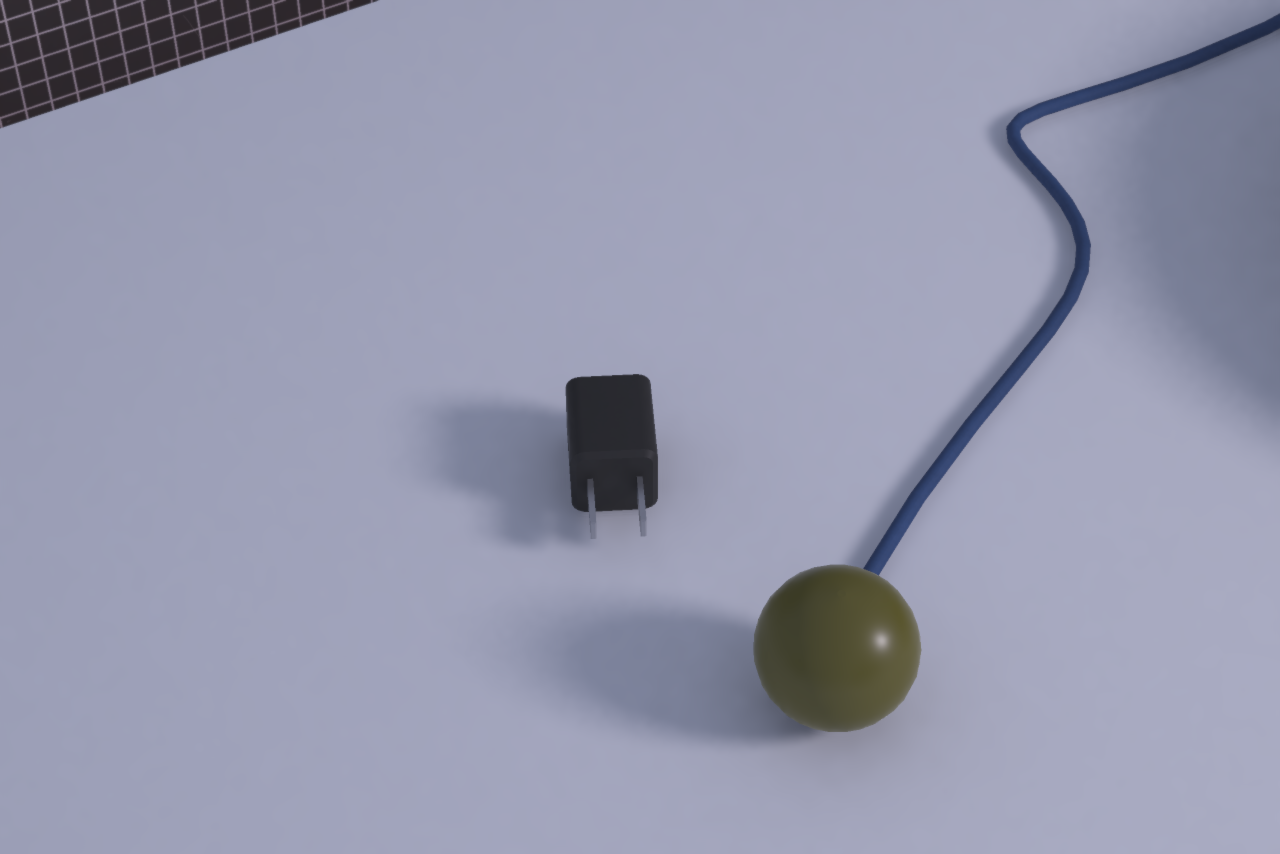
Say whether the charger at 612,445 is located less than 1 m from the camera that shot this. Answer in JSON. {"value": true}
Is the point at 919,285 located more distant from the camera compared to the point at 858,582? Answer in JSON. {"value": true}
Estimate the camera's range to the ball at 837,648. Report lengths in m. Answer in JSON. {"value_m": 0.577}
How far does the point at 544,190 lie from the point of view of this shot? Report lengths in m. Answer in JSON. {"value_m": 0.744}
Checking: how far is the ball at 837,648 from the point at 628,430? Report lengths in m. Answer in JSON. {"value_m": 0.096}
